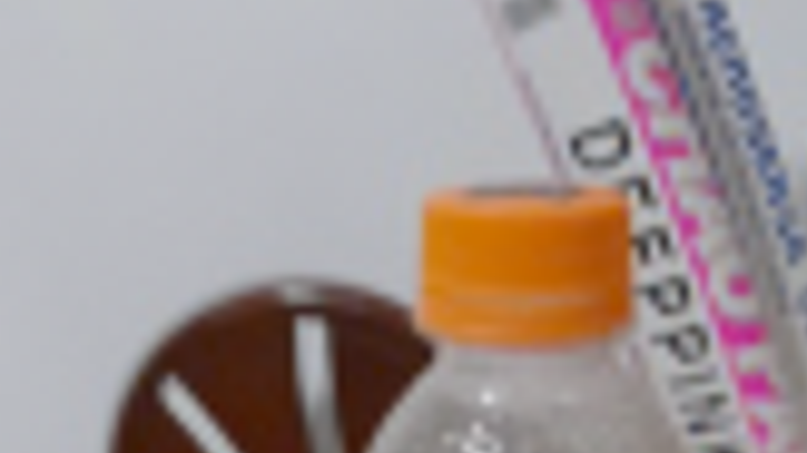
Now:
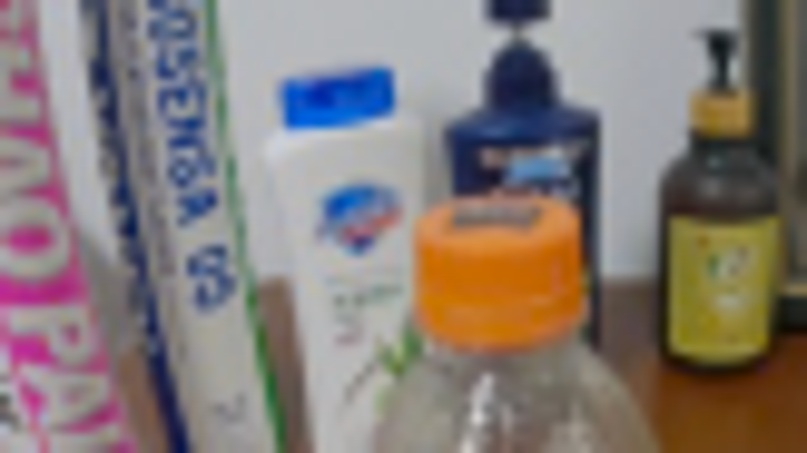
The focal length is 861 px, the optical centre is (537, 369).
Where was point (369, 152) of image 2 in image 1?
out of view
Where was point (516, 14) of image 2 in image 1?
out of view
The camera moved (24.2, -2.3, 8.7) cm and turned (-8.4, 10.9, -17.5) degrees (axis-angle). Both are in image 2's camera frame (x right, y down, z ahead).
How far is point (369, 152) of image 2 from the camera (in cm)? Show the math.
Same point in image 1: out of view, so can't triangulate
Depth by eye: about 39.4 cm
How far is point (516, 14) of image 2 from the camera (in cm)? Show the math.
Same point in image 1: out of view, so can't triangulate
Depth by eye: about 40.4 cm
